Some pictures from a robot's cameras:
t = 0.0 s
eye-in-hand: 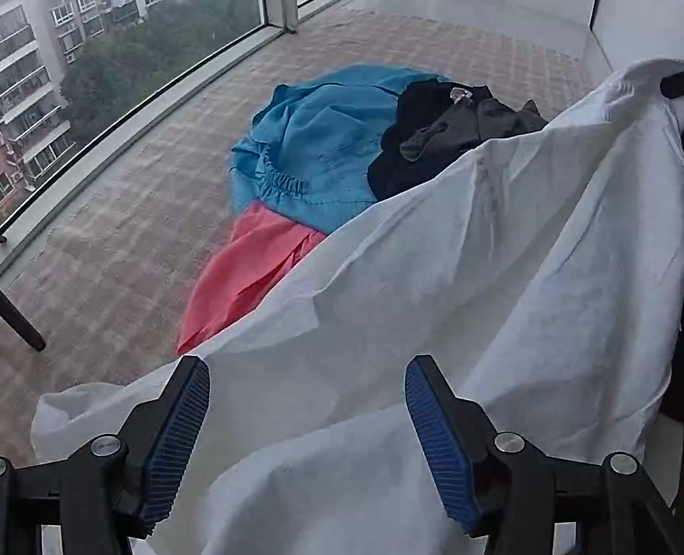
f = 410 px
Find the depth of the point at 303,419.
0.203 m
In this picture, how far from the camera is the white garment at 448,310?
0.212 m
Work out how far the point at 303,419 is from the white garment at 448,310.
0.094 m
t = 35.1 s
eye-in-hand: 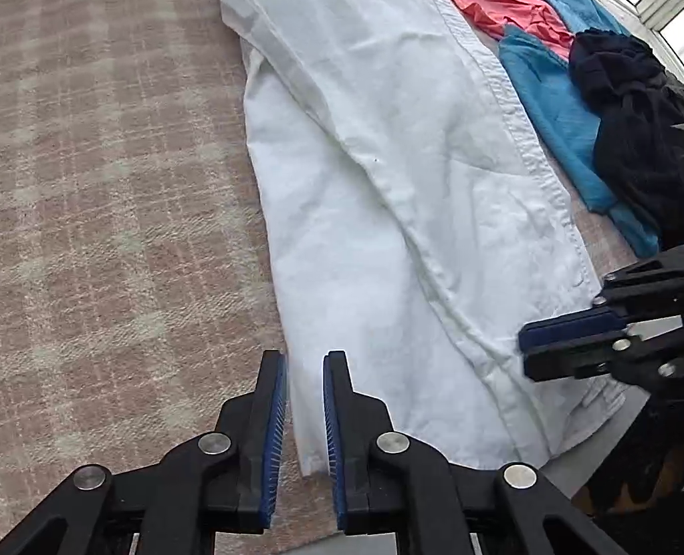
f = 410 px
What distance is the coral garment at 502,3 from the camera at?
0.391 m
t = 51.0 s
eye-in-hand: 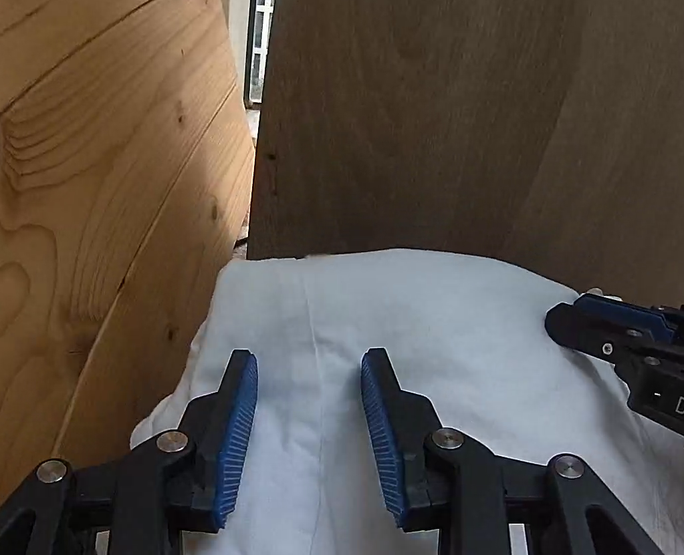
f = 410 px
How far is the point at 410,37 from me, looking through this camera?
0.146 m
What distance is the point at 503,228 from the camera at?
0.201 m
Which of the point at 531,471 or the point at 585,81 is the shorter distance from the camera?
the point at 531,471
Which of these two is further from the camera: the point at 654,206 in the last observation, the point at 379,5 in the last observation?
the point at 654,206 in the last observation
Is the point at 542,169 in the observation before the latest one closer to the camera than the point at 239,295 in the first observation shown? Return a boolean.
true
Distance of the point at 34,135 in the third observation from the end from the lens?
0.407 m
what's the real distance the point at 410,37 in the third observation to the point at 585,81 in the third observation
0.084 m
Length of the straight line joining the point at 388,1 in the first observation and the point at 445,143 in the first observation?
0.886 m
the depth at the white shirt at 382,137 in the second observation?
0.215 m
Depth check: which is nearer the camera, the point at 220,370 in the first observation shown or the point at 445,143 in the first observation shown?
the point at 220,370 in the first observation shown
